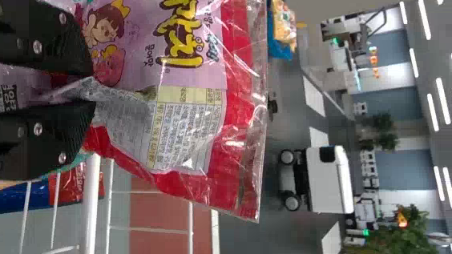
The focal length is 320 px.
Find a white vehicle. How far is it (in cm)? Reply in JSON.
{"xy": [313, 172], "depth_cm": 348.1}
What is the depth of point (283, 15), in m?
1.259
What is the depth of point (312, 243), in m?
4.237
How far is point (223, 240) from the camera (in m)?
2.372
